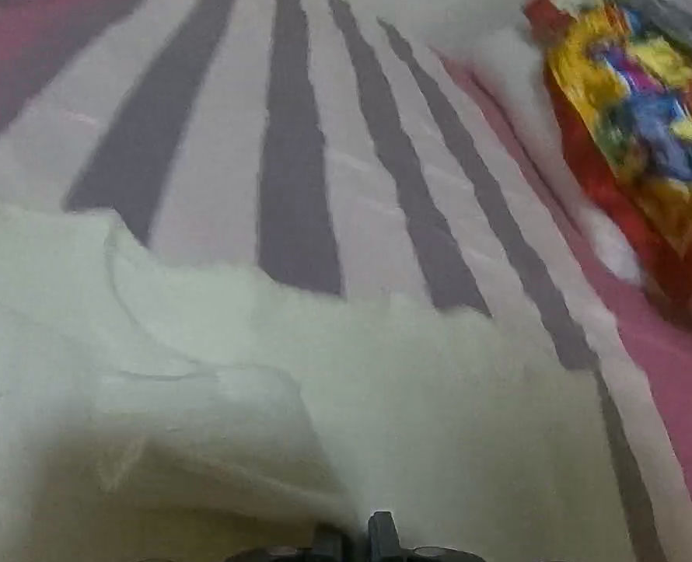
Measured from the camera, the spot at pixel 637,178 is 0.555 m away.
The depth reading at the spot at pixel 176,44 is 0.496 m.
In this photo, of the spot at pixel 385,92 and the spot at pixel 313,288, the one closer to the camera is the spot at pixel 313,288.
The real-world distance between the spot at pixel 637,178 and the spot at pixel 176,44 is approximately 0.475 m.
